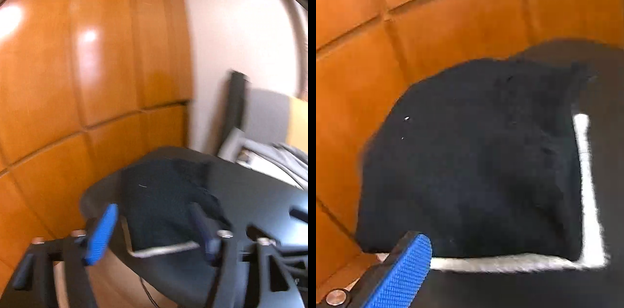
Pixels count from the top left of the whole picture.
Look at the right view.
- Which is the more faraway one, pixel <411, 262> or pixel <599, 55>?
- Pixel <599, 55>.
- does pixel <595, 125> sit closer to the lens than pixel <339, 22> does
- Yes.
- which of pixel <352, 193> and pixel <590, 260> does the camera see from farther away
- Pixel <352, 193>.
- How far into the scene is pixel <404, 64>, counting from the camera?
- About 79 cm.
